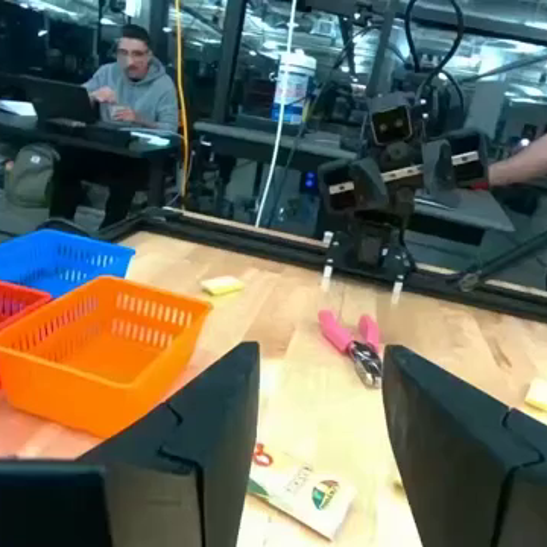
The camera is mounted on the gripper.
**Question:** Up or down in my own frame, to aim at the packet at (x=300, y=494)? Reply in plain English.
**Answer:** In the wrist camera image, pointing straight at the packet at (x=300, y=494) requires the gripper to move down.

**Question:** How far is the packet at (x=300, y=494) in front of your fingers, counting only the gripper's forward direction? I need it in inches. Round it. Reply in plain English.
**Answer:** The approach-axis offset between the TCP and the packet at (x=300, y=494) is 6 in.

